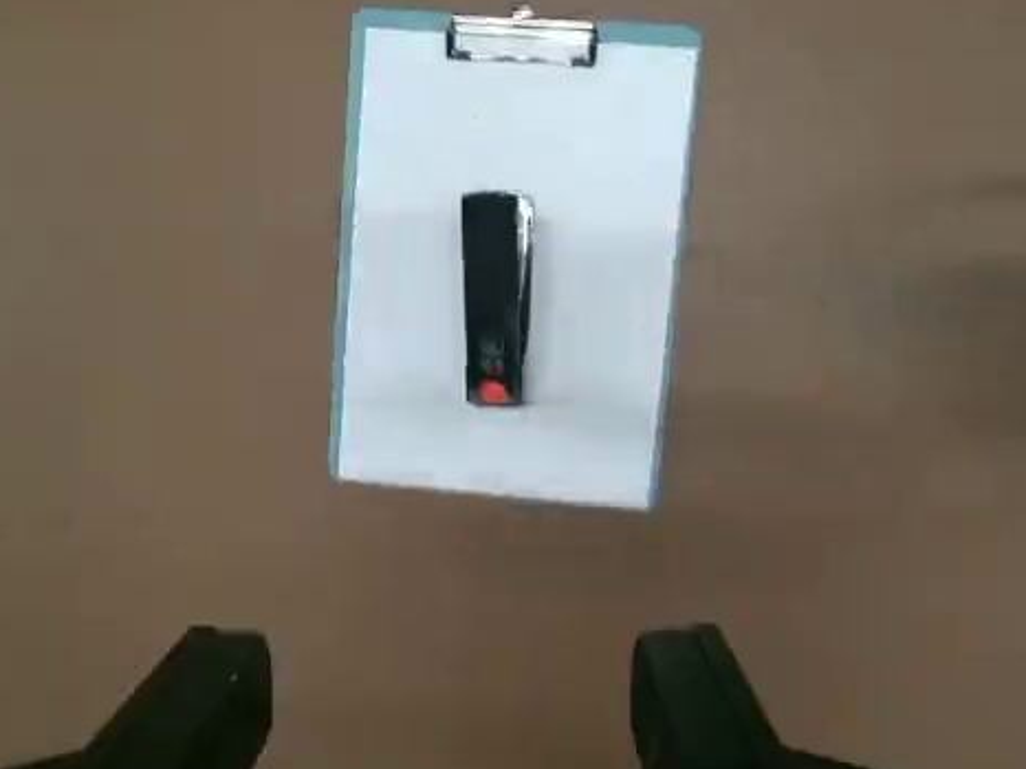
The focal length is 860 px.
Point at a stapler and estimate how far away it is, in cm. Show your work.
Position in the image: (494, 296)
Edges: (496, 192), (496, 404)
Size in pixels = 404 - 192 = 212 px
True size ≈ 12.7 cm
Distance from the camera = focal length · true size / size in pixels = 860 · 12.7 / 212 = 51.5 cm
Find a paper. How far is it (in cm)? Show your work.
Position in the image: (415, 366)
Edges: (486, 495), (528, 12)
Size in pixels = √((528 - 486)² + (495 - 12)²) = 485 px
True size ≈ 31.3 cm
Distance from the camera = focal length · true size / size in pixels = 860 · 31.3 / 485 = 55.5 cm
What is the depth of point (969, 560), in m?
0.56
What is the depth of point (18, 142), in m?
0.57
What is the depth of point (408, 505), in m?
0.58
